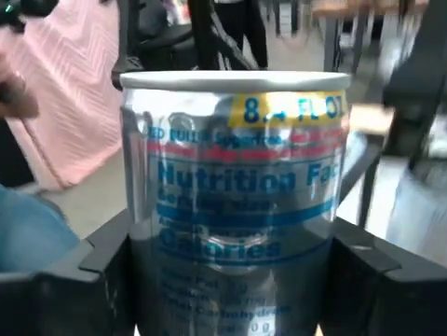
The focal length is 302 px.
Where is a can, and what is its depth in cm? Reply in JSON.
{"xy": [238, 195], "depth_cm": 6.0}
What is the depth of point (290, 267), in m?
0.066
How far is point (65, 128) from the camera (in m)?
2.076
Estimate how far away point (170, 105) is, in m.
0.061
